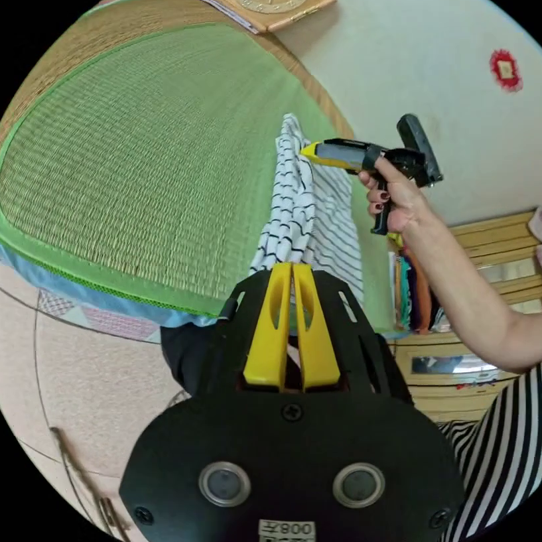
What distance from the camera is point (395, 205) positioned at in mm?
195

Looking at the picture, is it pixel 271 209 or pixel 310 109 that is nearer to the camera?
pixel 271 209

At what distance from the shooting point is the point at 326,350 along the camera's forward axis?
0.068 metres

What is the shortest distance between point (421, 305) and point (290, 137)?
0.806 metres

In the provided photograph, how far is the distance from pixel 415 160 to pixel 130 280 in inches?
11.88

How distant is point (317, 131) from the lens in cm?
39.0

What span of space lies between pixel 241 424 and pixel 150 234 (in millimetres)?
132

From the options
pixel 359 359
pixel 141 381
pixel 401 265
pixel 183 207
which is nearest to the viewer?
pixel 359 359

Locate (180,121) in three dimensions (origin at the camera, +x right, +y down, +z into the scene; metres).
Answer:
(-0.099, -0.154, 0.146)

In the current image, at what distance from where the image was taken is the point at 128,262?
108mm

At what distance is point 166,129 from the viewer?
5.28 inches

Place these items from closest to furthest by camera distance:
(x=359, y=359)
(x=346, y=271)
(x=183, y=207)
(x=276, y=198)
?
(x=359, y=359) < (x=183, y=207) < (x=276, y=198) < (x=346, y=271)

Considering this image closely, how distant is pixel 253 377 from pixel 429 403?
5.627ft

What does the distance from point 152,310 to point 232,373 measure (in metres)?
0.105

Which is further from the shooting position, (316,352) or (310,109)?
(310,109)

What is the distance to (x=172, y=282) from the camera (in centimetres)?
12.7

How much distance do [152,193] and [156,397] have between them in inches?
25.01

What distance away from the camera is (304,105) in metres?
0.382

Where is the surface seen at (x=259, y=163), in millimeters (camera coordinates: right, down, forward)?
(-18, -140, 222)

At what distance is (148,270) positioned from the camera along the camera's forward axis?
0.383ft

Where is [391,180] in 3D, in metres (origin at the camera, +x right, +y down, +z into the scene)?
(0.139, -0.109, 0.175)

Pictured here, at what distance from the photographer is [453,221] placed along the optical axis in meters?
1.053
